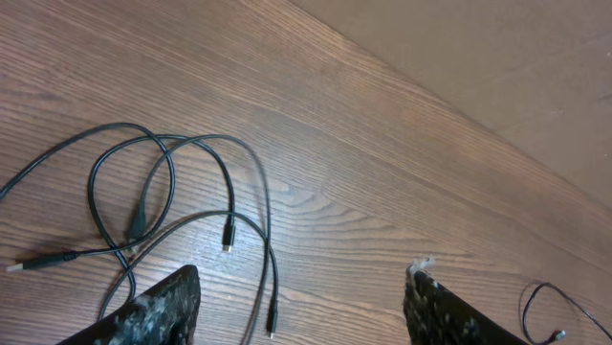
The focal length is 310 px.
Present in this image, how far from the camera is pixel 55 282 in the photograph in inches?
11.09

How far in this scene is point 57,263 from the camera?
0.921ft

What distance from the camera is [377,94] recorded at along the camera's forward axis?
498mm

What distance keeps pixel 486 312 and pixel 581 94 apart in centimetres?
39.1

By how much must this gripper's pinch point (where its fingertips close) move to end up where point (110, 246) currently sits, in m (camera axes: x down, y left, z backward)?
(0.038, 0.191, -0.206)

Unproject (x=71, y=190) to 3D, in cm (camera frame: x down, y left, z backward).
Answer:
(1.6, 22.8, -29.7)

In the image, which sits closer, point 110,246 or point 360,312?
point 110,246

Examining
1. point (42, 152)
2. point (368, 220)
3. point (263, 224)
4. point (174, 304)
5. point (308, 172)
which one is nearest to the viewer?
point (174, 304)

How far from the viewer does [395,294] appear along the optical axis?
17.98 inches

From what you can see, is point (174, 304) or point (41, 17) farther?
point (41, 17)

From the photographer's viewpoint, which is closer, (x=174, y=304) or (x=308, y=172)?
(x=174, y=304)

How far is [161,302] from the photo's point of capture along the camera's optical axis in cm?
7.0

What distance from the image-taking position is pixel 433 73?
513mm

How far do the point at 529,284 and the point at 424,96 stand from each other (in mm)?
431

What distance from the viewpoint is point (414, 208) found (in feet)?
1.638

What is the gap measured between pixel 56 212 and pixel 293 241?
247 millimetres

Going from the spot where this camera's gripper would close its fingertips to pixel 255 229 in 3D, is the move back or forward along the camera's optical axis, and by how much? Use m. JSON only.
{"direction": "forward", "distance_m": 0.279}

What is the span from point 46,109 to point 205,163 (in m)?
0.156

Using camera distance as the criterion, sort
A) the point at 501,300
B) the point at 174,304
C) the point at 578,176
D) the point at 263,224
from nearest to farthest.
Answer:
the point at 174,304
the point at 263,224
the point at 501,300
the point at 578,176

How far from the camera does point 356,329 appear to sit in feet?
1.370

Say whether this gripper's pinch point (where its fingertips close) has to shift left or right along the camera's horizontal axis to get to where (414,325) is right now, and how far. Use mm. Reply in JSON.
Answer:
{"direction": "right", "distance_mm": 31}

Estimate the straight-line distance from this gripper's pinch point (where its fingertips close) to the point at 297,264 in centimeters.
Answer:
30.8

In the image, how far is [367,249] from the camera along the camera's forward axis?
17.52 inches

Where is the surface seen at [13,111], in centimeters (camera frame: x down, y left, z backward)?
(-5.7, 27.2, -28.6)

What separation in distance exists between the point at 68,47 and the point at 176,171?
162mm

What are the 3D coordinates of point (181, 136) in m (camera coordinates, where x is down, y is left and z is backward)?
(-0.041, 0.141, -0.349)

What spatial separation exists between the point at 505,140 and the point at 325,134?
0.440m
